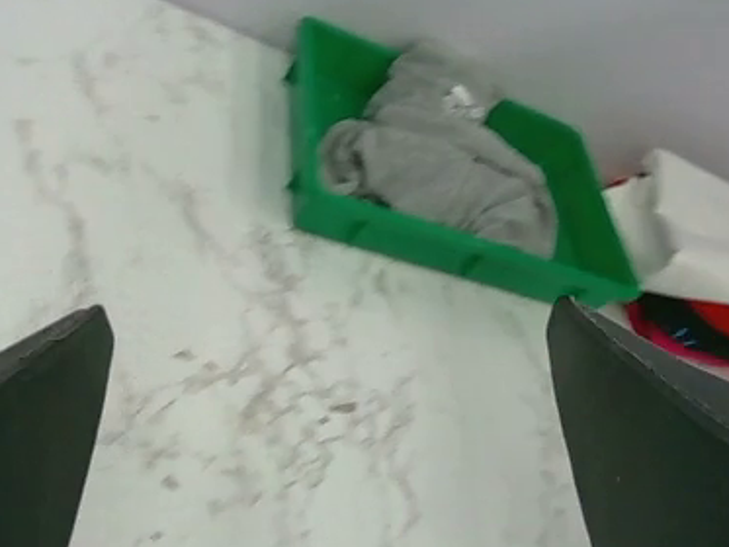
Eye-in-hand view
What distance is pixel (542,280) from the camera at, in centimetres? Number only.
73.2
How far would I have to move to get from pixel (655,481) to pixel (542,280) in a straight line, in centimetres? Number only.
64.2
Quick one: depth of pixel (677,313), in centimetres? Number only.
79.6
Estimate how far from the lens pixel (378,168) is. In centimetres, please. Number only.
68.7
